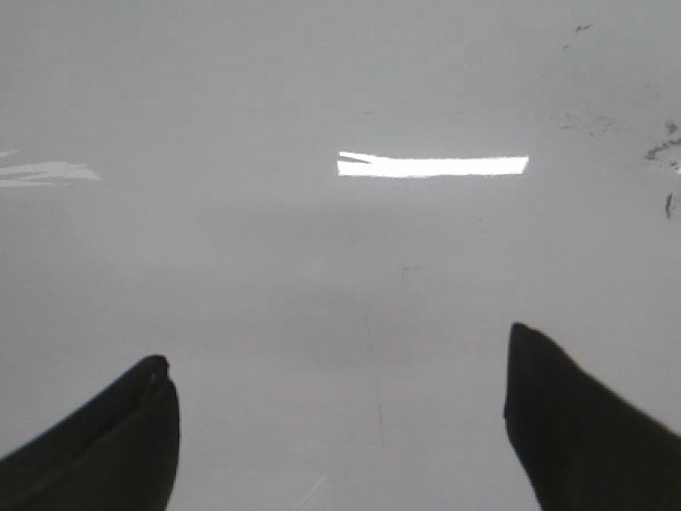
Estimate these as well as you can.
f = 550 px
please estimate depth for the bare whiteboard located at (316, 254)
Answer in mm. The camera is 357 mm from the bare whiteboard located at (316, 254).
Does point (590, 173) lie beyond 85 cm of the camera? no
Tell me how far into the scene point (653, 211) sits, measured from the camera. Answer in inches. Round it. Approximately 13 in.
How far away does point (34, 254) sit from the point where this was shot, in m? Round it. 0.37 m.
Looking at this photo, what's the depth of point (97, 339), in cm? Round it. Approximately 38 cm.
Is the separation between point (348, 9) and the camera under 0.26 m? no
